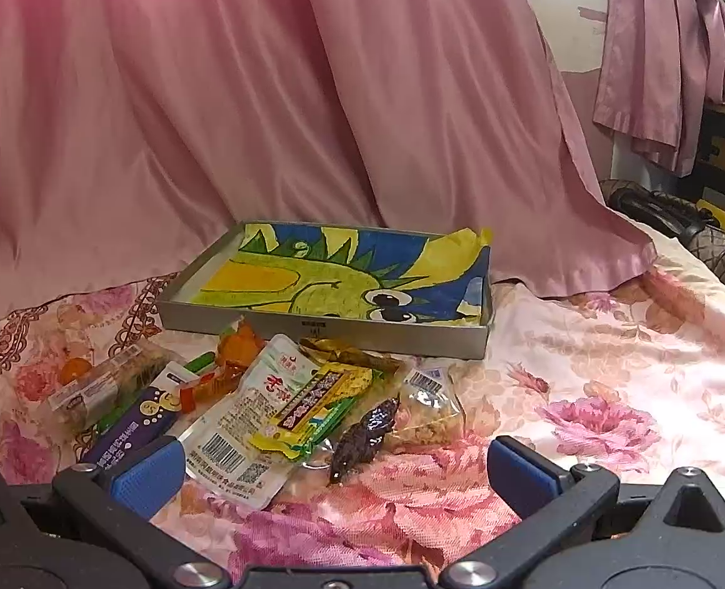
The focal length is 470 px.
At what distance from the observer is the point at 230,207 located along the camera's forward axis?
66.0cm

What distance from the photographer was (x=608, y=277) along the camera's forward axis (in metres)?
0.52

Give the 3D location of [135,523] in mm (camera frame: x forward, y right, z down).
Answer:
(63, -37, 37)

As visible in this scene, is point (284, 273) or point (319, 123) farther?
point (319, 123)

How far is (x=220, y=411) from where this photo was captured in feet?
1.11

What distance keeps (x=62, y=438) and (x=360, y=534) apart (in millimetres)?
258

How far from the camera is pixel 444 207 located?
658 mm

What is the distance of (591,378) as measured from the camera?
41.0 centimetres

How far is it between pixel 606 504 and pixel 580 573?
0.093ft

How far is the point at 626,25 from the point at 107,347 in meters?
0.99

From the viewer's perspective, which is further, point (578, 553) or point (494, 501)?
point (494, 501)

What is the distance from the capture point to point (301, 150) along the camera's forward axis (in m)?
0.67

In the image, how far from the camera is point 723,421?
330mm

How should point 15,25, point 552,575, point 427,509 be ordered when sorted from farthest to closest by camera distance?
point 15,25 > point 427,509 > point 552,575

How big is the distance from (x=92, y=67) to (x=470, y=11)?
57.2 cm

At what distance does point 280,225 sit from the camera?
2.201 ft

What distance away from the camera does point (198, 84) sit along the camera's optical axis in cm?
56.7

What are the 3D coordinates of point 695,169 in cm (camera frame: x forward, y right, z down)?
(78.5, 71.0, -27.8)

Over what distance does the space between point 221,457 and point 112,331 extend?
0.24 m

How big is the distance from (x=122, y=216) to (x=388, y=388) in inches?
19.91

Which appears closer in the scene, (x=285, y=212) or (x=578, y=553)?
(x=578, y=553)

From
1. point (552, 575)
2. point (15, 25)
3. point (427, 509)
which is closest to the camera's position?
point (552, 575)

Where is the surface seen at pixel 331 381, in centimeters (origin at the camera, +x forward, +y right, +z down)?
(37.1, -2.5, 7.0)
